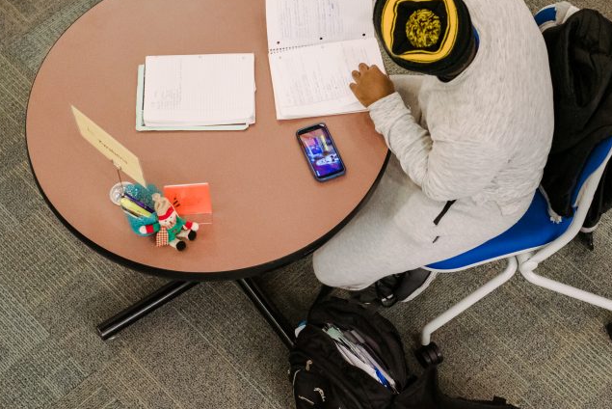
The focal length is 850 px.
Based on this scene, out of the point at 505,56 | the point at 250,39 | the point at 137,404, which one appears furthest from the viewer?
the point at 137,404

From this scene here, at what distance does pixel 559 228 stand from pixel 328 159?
0.64 m

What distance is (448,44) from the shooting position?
5.28ft

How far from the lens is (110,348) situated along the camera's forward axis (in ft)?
8.13

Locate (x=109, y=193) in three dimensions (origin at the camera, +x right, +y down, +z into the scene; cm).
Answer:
(-43, -2, 182)

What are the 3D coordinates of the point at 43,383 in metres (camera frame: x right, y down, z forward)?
(-0.76, 0.52, 2.42)

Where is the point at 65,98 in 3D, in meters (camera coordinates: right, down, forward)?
(-0.55, -0.24, 1.90)

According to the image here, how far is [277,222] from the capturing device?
5.93ft

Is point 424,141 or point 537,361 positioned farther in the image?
point 537,361

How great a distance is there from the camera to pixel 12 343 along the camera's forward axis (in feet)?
8.05

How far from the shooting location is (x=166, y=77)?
191cm

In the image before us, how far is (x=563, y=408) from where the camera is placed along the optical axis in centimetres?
252

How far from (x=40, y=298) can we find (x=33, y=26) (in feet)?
3.20

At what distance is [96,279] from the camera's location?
2.55 metres

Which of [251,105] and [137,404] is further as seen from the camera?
[137,404]

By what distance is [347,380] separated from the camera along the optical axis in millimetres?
2249

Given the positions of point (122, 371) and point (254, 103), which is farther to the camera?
point (122, 371)

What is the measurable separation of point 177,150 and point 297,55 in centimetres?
36

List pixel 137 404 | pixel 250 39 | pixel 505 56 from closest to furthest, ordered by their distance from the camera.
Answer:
pixel 505 56 < pixel 250 39 < pixel 137 404

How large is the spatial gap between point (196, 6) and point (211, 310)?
0.95m

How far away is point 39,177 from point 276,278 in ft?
3.20

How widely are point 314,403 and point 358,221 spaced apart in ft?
1.80

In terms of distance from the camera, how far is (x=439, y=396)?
2.34 meters
